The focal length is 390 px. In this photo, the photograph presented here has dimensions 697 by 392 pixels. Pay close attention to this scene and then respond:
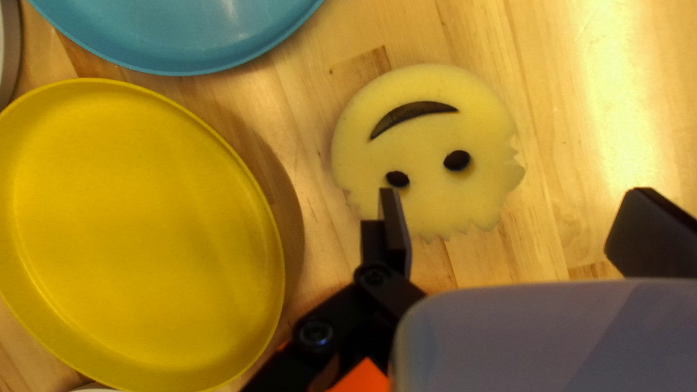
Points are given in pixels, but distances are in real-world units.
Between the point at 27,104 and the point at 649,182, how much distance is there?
0.400 meters

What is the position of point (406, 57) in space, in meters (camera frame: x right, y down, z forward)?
(0.035, -0.090, 0.233)

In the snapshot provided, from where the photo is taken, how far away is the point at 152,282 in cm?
31.3

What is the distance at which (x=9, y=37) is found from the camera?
0.838 ft

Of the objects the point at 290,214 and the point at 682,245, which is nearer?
the point at 682,245

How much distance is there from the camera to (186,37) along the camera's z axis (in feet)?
0.816

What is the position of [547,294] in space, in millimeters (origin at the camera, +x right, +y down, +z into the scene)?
(39, 17, 75)

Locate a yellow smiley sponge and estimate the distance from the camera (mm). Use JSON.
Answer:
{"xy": [428, 130], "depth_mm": 207}

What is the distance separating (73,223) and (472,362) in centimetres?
34.3

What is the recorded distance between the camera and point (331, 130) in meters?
0.254

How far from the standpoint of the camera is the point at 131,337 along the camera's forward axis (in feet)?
1.094

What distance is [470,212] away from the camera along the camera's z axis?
0.709 ft

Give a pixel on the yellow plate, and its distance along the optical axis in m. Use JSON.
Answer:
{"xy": [130, 233], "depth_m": 0.302}

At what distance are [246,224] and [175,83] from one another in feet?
0.355

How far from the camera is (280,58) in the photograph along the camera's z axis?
24.6cm

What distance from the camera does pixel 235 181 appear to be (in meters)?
0.274

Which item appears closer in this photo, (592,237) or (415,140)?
(415,140)

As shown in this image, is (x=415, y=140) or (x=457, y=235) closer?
(x=415, y=140)

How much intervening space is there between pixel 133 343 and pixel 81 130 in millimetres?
184
